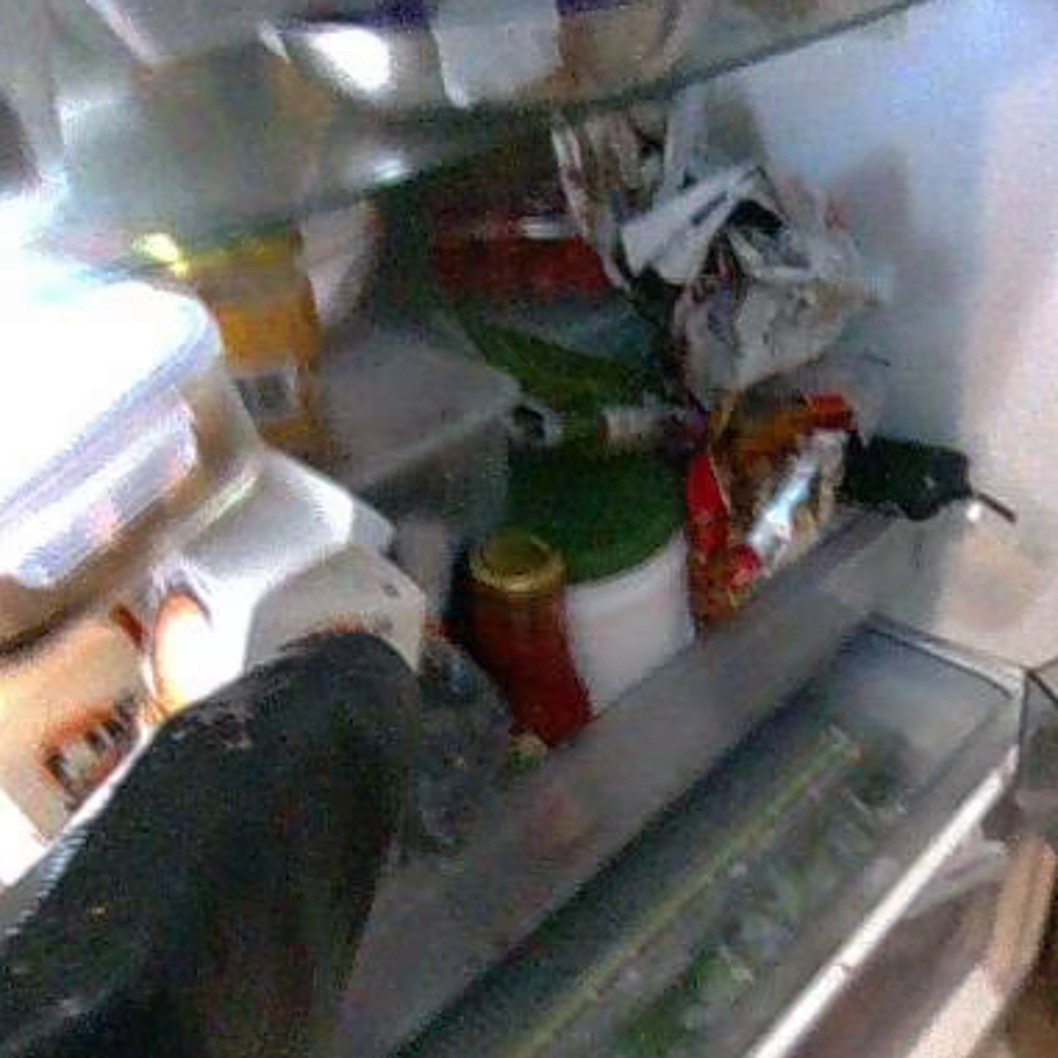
**Question:** Could you tell me how long the red-lidded jar is in the real world?
1) 9.1 cm
2) 5.3 cm
**Answer:** 1)

**Question:** Tell me if the red-lidded jar is wider than 2 cm.
1) No
2) Yes
**Answer:** 2)

**Question:** Tell me the distance between the crisper drawer and the red-lidded jar.
1) 7.1 cm
2) 19.2 cm
3) 31.8 cm
4) 11.7 cm
**Answer:** 2)

**Question:** Give the depth of the crisper drawer relative to the camera.
1) 26.3 cm
2) 38.4 cm
3) 56.0 cm
**Answer:** 3)

